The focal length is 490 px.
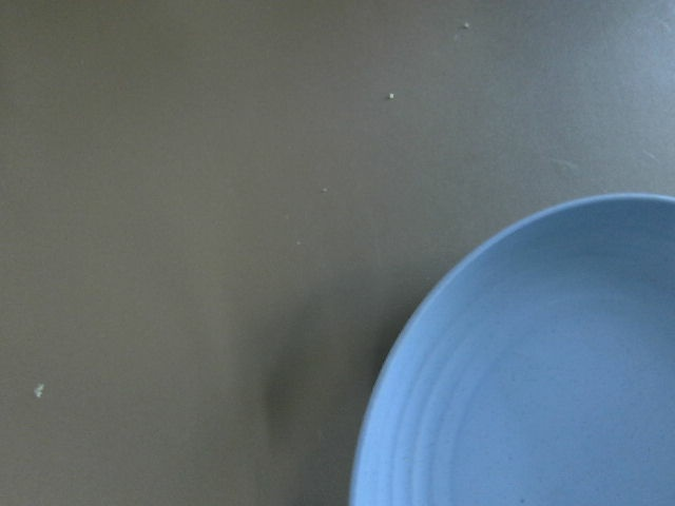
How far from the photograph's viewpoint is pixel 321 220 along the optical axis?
19.4cm

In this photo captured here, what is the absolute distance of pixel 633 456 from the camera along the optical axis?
0.671 feet

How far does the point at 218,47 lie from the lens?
19.2 cm

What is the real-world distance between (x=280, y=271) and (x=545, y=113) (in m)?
0.136

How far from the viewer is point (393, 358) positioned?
16.6 centimetres

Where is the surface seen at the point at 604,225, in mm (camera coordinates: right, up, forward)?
(105, 12, 193)

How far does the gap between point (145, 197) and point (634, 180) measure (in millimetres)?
211

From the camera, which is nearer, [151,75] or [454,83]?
[151,75]

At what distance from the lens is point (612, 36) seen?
22.7 centimetres

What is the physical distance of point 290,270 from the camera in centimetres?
19.0

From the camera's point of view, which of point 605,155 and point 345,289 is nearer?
point 345,289

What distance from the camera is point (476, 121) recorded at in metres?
0.210

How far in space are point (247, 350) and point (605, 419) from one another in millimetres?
151

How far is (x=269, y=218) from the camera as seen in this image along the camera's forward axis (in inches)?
7.48

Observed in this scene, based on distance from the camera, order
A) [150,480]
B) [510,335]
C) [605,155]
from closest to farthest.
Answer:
1. [150,480]
2. [510,335]
3. [605,155]

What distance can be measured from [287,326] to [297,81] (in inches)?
3.84

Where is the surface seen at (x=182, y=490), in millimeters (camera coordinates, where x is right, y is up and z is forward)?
(-55, -84, 175)

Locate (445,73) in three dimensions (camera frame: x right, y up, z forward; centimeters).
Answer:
(4.6, 7.8, 20.9)

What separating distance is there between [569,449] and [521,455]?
0.070 ft

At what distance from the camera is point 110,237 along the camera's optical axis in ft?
0.586

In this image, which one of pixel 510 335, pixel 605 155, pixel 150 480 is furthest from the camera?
pixel 605 155

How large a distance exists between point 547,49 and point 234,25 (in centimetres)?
13.8

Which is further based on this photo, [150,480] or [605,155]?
[605,155]
